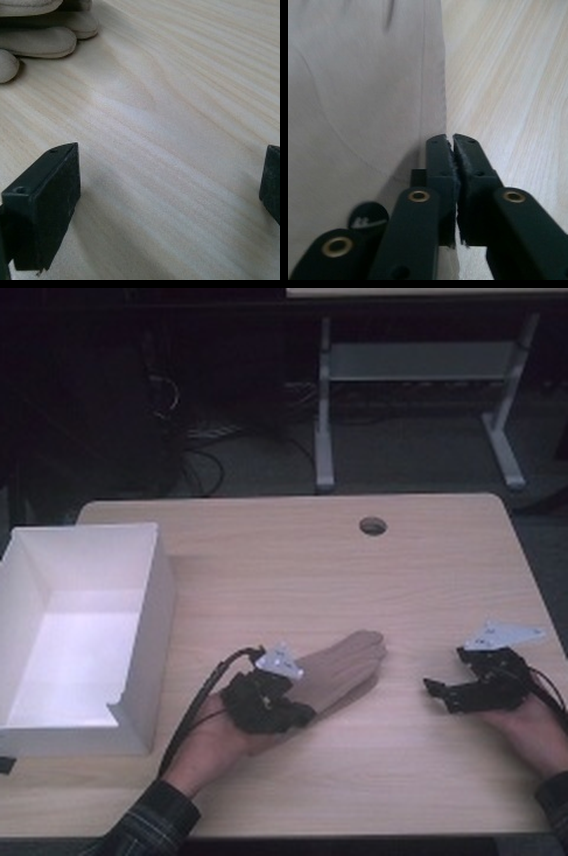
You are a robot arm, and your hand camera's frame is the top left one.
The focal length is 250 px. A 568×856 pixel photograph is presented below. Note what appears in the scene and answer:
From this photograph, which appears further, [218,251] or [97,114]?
[97,114]

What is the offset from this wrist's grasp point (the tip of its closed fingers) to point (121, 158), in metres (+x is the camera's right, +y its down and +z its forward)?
(-0.019, 0.000, 0.001)

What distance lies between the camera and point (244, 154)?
0.11 metres

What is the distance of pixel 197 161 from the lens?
0.11 metres

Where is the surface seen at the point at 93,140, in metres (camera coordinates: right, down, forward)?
(-0.021, 0.000, 0.118)

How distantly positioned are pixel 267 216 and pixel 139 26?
0.419 ft

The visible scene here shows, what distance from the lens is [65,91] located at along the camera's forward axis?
0.435ft

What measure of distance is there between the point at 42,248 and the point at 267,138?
103 millimetres

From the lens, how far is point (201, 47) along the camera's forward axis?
148 mm

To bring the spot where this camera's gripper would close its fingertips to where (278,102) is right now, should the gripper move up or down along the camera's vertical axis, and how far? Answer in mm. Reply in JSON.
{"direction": "up", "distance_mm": 28}

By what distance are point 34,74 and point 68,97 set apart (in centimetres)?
2.7

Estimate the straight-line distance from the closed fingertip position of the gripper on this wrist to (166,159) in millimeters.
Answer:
1

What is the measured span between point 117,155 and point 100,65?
0.06 metres

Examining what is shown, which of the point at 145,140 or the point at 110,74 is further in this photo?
the point at 110,74

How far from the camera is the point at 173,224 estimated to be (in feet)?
0.32

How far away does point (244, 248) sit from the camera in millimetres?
94

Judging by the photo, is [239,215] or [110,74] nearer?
[239,215]

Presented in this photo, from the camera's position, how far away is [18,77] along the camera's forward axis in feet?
0.45

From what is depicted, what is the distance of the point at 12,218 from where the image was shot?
62 mm

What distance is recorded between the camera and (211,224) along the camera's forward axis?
3.87 inches

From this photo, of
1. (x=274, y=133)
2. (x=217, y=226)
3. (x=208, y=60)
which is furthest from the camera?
(x=208, y=60)

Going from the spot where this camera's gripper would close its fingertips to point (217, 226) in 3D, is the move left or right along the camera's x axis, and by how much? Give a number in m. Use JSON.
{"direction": "right", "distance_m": 0.019}

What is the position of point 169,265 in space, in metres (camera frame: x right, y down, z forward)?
(0.011, 0.046, 0.092)

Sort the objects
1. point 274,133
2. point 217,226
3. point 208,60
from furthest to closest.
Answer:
point 208,60 → point 274,133 → point 217,226

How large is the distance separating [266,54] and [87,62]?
102 millimetres

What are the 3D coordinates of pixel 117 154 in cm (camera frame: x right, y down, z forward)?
(-1.0, 0.7, 11.4)

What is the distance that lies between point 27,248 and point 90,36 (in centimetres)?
12.6
